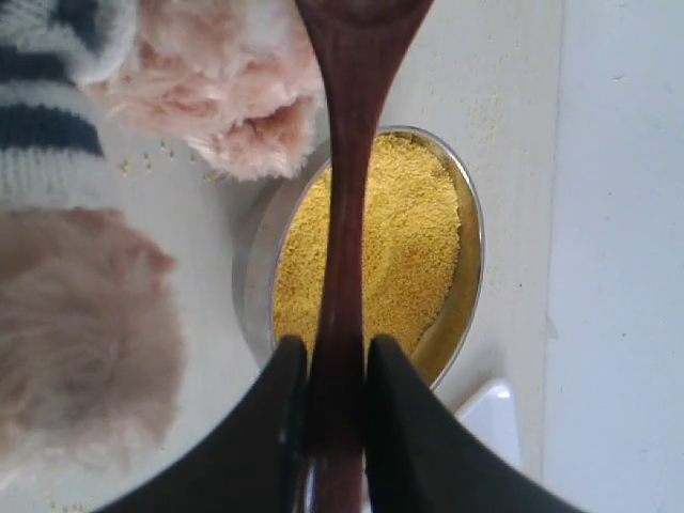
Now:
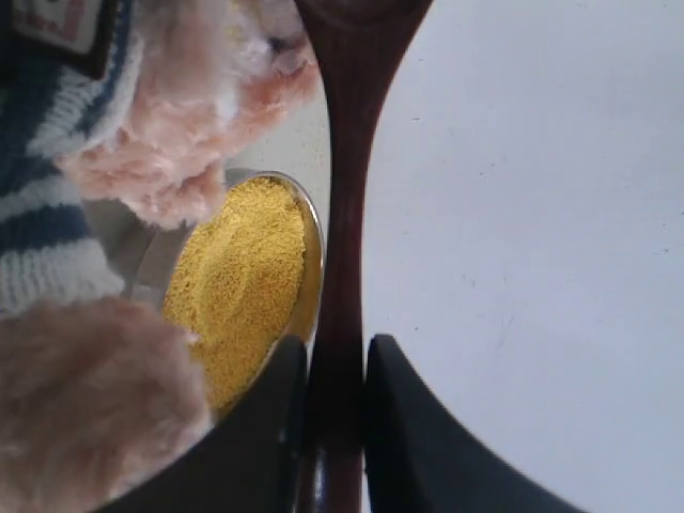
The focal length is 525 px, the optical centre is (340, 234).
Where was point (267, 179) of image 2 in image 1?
[407, 139]
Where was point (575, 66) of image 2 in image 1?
out of view
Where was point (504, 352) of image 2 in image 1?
out of view
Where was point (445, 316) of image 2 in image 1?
[662, 321]
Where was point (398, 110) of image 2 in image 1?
[593, 68]
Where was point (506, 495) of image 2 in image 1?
on the gripper
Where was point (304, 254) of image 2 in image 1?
[459, 230]
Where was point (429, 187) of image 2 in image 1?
[636, 158]
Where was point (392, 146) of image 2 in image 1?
[586, 113]
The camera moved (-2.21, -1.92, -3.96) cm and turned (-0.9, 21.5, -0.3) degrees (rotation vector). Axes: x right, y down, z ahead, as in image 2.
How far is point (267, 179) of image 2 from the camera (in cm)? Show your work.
In image 1: (407, 139)
Lens distortion: small
Corrected for the turn = (407, 139) rotated by (0.9, -21.5, 0.3) degrees = (207, 128)
Parallax in x = 207 - 267 = -60 px
Pixels from centre = 207 - 340 = -133 px
Depth = (focal length * move right - pixels from centre * move ahead) / parallax = (525 * (-2.21) - (-133) * (-3.96)) / (-60) = (-1160.25 - 526.68) / (-60) = -1686.93 / (-60) = 28.1 cm
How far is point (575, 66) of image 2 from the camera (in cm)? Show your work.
In image 1: out of view, so can't triangulate
Depth: about 42.3 cm
